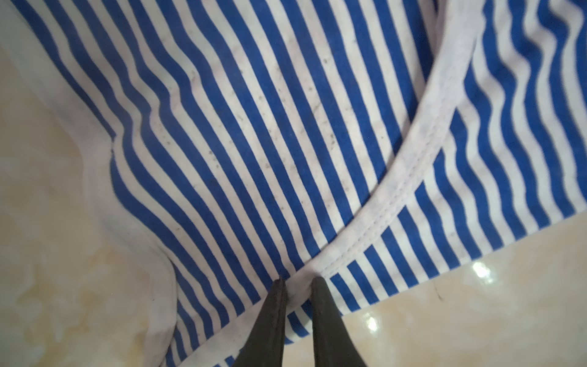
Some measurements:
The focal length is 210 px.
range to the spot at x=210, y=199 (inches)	3.5
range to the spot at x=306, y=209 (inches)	3.5
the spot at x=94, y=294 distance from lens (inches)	4.1
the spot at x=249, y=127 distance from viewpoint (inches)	3.2
